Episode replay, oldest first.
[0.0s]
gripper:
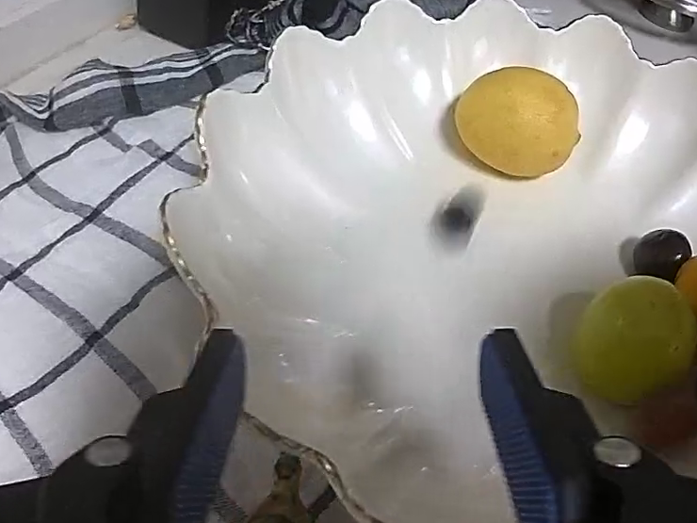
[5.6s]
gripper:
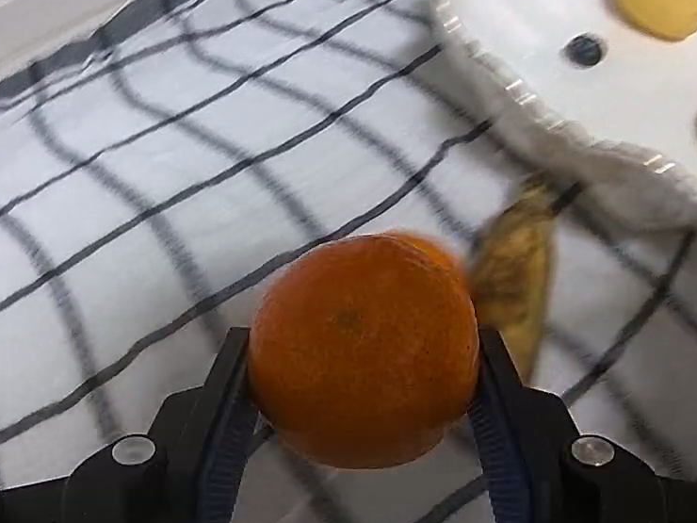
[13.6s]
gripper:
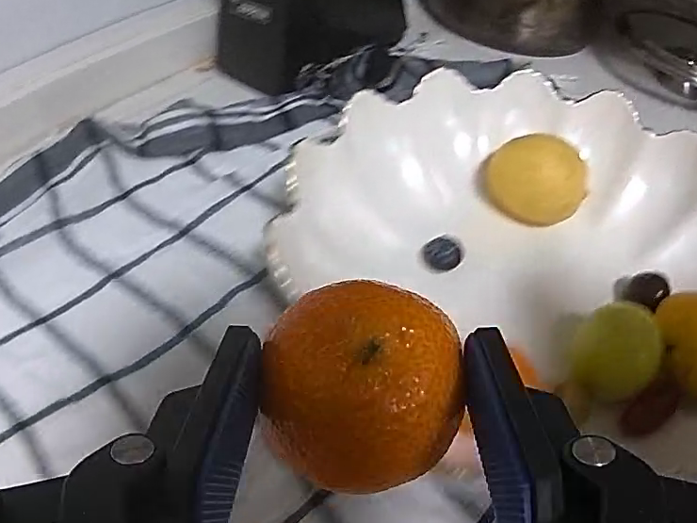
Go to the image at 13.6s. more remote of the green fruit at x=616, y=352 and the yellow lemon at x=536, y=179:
yellow lemon
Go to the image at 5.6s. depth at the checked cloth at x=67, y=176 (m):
0.273
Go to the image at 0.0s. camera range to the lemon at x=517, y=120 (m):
0.260
